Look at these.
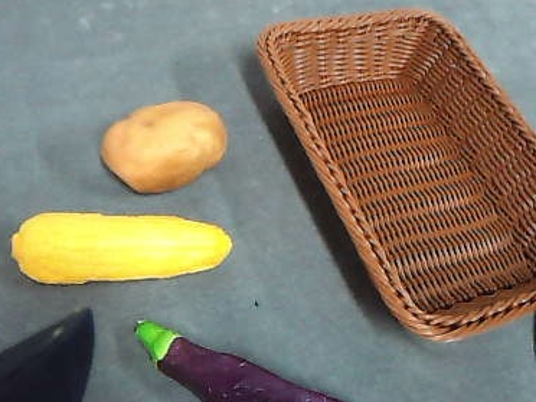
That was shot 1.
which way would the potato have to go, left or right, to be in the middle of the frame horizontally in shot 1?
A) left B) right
B
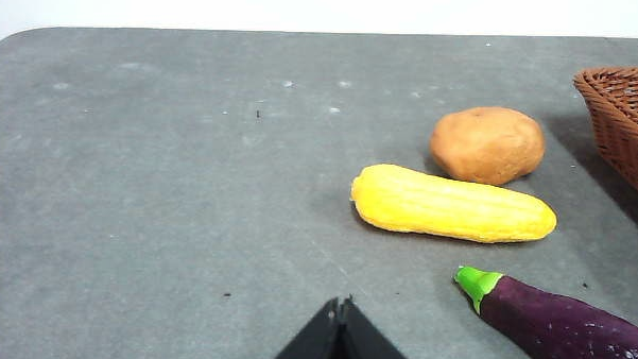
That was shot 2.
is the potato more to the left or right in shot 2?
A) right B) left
A
